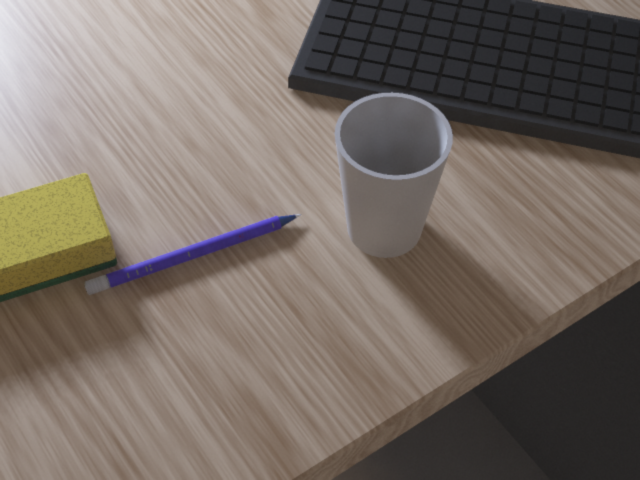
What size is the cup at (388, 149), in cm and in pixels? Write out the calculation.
Physical size ≈ 10.0 cm
Edge pixels: (355, 245), (407, 95)
Size in the image = √((407 − 355)² + (245 − 95)²) = 159 px
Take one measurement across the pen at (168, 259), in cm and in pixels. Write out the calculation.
Physical size ≈ 14.2 cm
Edge pixels: (85, 288), (300, 214)
Size in the image = √((300 − 85)² + (288 − 214)²) = 227 px
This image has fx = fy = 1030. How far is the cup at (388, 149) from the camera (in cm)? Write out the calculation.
Distance = focal length × physical size / size in the image = 1030 × 10.0 / 159 = 64.8 cm
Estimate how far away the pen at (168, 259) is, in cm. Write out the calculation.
Distance = focal length × physical size / size in the image = 1030 × 14.2 / 227 = 64.4 cm
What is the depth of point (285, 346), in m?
0.606
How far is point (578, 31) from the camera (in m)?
0.750
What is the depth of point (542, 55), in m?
0.735
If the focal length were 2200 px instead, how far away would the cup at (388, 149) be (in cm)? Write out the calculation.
Distance = focal length × physical size / size in the image = 2200 × 10.0 / 159 = 138.4 cm
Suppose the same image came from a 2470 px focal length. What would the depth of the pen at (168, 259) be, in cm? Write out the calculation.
Distance = focal length × physical size / size in the image = 2470 × 14.2 / 227 = 154.5 cm
